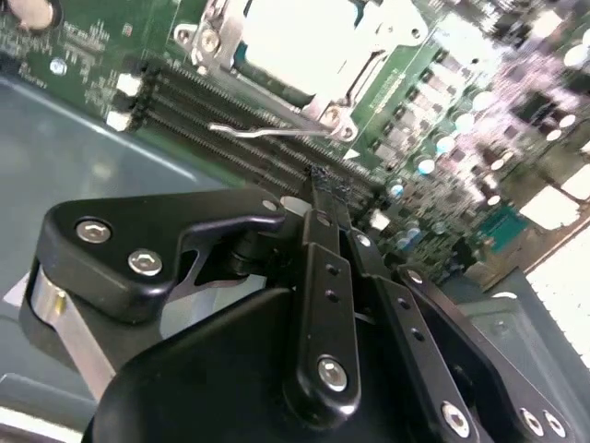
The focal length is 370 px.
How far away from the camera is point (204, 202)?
0.098m

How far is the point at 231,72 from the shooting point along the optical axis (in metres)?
0.178

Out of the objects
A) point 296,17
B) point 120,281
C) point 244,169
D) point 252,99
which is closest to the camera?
point 120,281

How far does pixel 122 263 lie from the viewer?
0.068 m

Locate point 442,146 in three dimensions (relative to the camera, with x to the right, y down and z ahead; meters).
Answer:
(0.077, -0.038, 0.188)

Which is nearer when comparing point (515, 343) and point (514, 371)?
point (514, 371)

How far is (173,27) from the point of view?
0.172m

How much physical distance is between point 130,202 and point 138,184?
4.18 inches

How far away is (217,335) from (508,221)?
20.0cm

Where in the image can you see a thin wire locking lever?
[268, 132]

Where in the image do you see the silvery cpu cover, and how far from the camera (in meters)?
(343, 90), 0.178 meters

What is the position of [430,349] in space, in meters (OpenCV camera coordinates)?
(0.030, 0.028, 0.080)

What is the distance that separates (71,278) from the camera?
2.70 inches

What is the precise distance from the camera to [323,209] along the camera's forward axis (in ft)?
0.434

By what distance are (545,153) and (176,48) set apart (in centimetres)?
19.8

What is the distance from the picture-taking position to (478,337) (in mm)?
100

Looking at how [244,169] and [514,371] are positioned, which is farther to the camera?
[244,169]

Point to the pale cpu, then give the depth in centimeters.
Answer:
[295,38], 16.4 centimeters

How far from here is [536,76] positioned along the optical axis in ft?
0.570

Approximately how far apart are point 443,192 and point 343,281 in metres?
0.146
